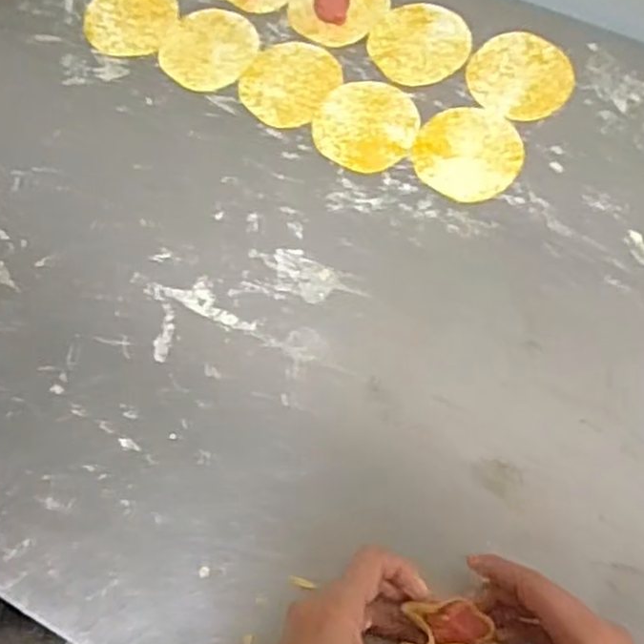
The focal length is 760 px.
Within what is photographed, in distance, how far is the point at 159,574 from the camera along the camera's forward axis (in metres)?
0.481

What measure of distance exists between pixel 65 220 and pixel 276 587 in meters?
0.314

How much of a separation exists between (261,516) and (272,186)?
0.823 ft

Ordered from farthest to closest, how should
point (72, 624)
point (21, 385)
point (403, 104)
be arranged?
point (403, 104)
point (21, 385)
point (72, 624)

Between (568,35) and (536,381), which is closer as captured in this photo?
(536,381)

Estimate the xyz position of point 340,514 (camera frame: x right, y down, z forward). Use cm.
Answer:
(1.2, 12.6, 50.0)

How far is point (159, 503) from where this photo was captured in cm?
49.8

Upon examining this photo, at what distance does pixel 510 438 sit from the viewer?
1.714 feet

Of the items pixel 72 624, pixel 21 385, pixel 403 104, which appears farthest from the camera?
pixel 403 104

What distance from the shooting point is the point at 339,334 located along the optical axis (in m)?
0.540

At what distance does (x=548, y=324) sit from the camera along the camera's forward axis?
0.544m

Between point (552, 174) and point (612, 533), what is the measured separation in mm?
265

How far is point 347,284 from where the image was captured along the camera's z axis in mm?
555

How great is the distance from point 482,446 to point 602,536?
0.092 metres

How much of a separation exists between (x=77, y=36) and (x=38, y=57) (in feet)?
0.126

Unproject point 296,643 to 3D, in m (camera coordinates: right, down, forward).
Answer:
(-0.013, 0.165, 0.392)

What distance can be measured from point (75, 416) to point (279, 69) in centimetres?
32.6

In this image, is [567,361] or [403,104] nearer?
[567,361]

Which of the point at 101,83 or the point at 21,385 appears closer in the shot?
the point at 21,385

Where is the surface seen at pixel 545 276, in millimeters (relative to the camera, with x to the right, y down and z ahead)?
(162, -33, 554)

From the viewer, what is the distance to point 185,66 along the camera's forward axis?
638 mm

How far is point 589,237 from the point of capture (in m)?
0.563

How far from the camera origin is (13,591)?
478 mm
